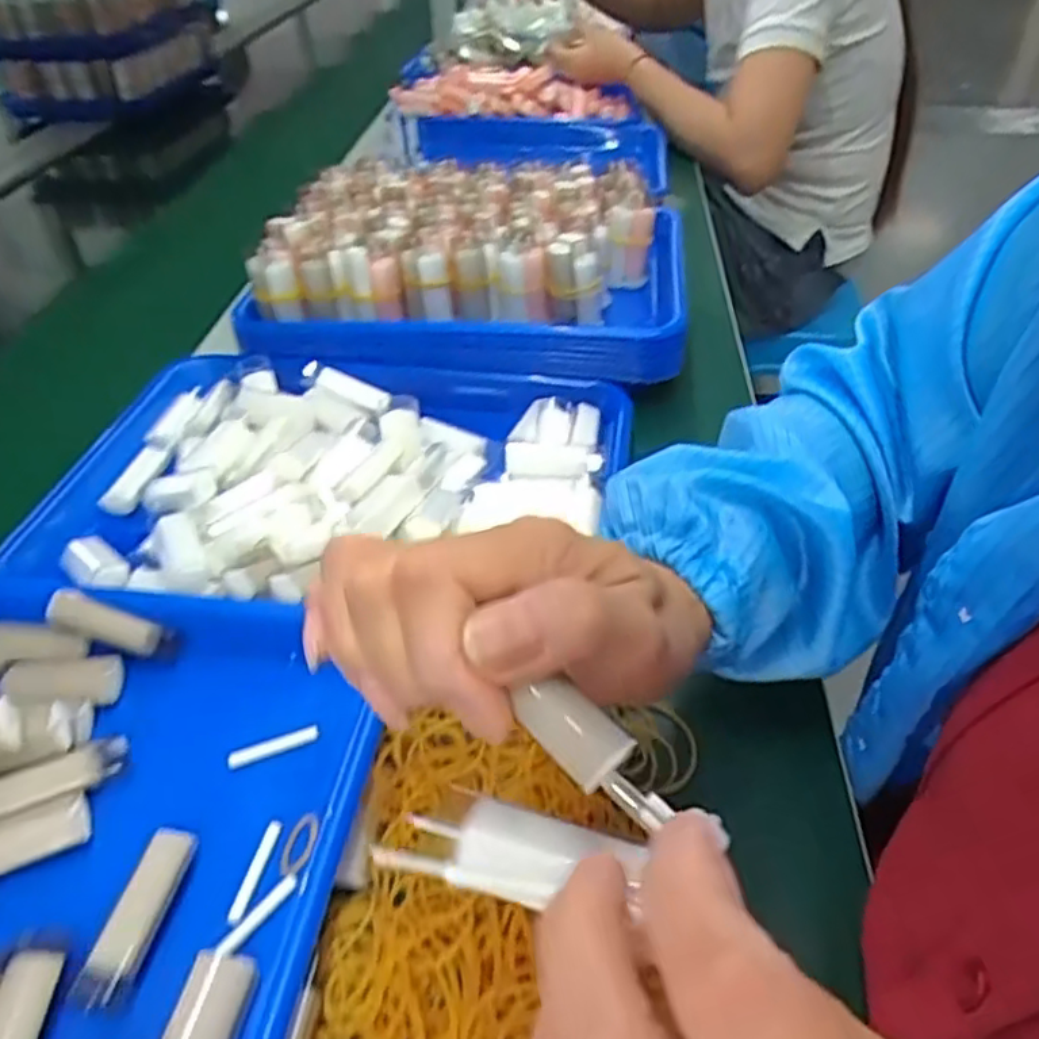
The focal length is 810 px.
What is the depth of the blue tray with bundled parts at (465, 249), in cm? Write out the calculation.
Opposite edges: (247, 260), (686, 294)
Actual span ≈ 34.1 cm
Span in pixels = √((686 − 247)² + (294 − 260)²) = 440 px
Distance from the camera = focal length × actual span / span in pixels = 810 × 34.1 / 440 = 62.8 cm
